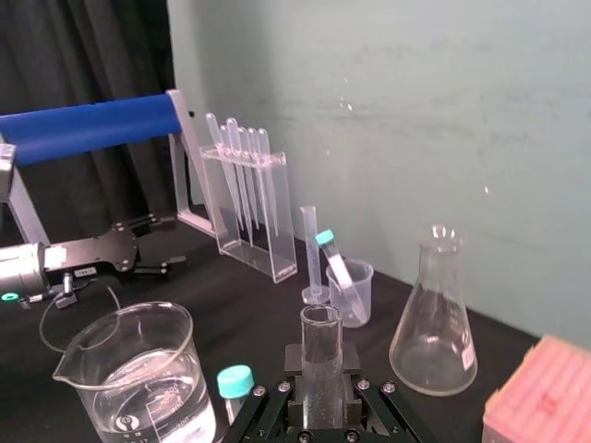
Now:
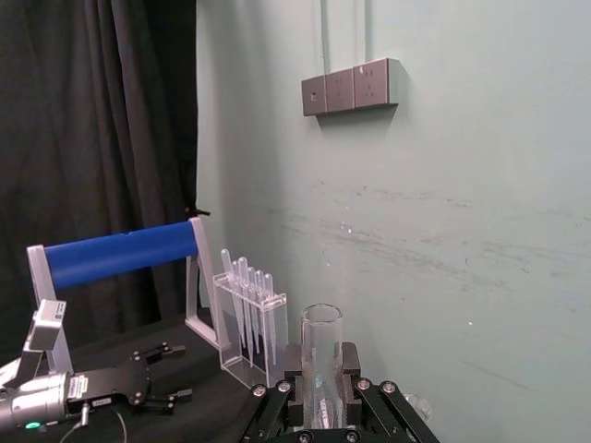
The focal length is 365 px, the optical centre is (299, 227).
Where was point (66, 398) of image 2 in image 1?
[43, 267]
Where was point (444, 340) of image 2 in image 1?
[456, 212]
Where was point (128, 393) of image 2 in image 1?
[115, 261]
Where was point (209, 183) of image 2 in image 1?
[189, 81]
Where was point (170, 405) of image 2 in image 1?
[163, 271]
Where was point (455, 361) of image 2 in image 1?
[468, 233]
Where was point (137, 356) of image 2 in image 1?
[120, 227]
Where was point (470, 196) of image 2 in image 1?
[493, 35]
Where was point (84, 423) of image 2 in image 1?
[68, 290]
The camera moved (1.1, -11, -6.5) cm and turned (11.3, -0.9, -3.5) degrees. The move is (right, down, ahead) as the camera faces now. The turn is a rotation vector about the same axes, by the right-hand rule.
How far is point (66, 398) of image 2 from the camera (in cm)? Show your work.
Match in image 1: (43, 267)
Lens distortion: small
With the camera's turn undone = (43, 267) rotated by (-11.3, 0.9, 3.5) degrees = (38, 325)
Disparity in y = 325 - 398 = -73 px
Pixels from centre = 325 - 227 = 98 px
Depth = (focal length * move down - pixels from centre * move ahead) / disparity = (365 * (-11) - 98 * (-6.5)) / (-73) = (-4015 - (-637)) / (-73) = -3378 / (-73) = 46.3 cm
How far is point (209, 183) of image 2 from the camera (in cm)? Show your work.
Match in image 1: (189, 81)
Lens distortion: small
With the camera's turn undone = (189, 81) rotated by (-11.3, 0.9, 3.5) degrees = (208, 154)
Disparity in y = 154 - 183 = -29 px
Pixels from centre = 154 - 227 = -73 px
Depth = (focal length * move down - pixels from centre * move ahead) / disparity = (365 * (-11) - (-73) * (-6.5)) / (-29) = (-4015 - 474.5) / (-29) = -4489.5 / (-29) = 154.8 cm
